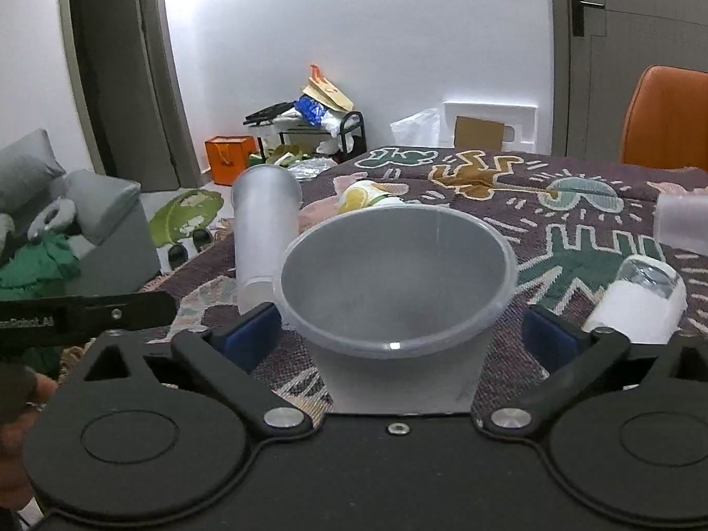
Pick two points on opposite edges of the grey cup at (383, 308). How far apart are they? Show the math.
Actual span ≈ 6.7 cm
Edge pixels: (279, 308), (505, 308)
Span in the image = 505 − 279 = 226 px
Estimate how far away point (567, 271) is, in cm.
32.8
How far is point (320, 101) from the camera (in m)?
1.903
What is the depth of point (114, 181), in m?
1.326
